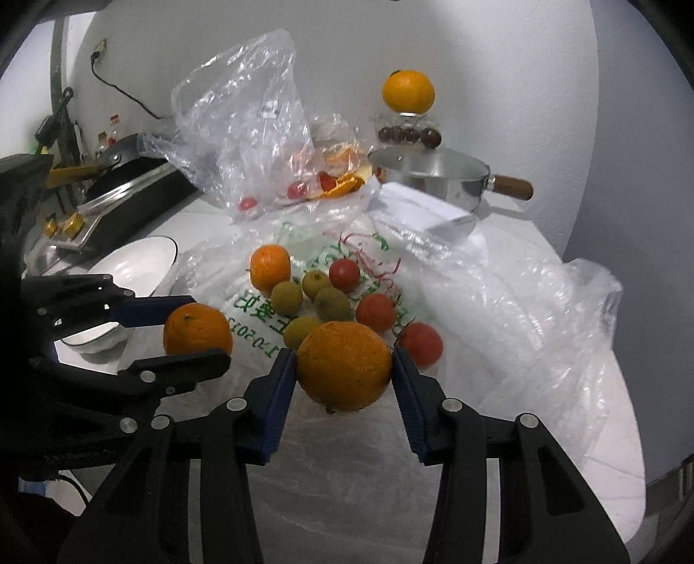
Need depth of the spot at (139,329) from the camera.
174 millimetres
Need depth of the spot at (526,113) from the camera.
406 millimetres
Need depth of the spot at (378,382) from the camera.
101 millimetres
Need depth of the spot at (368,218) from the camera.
210 millimetres
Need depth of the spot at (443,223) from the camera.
205 millimetres
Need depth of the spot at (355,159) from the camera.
403 millimetres
